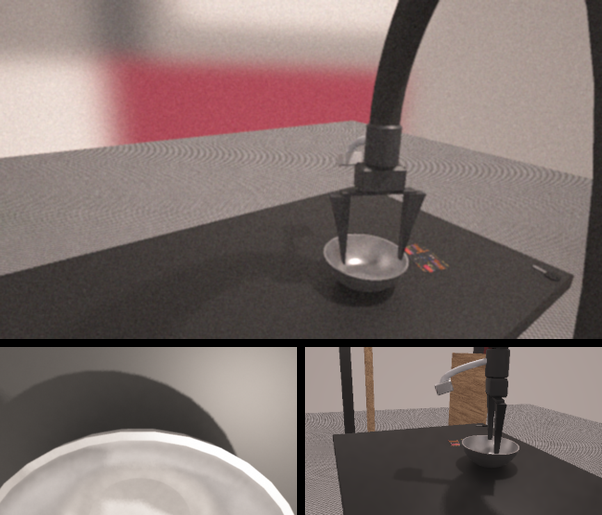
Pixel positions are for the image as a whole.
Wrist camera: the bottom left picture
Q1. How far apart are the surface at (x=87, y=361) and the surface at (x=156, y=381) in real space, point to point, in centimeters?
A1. 3.2 cm

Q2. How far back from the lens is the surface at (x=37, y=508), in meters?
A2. 0.164 m

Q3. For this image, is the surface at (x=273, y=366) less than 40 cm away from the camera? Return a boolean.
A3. true

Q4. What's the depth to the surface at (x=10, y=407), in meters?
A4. 0.166 m

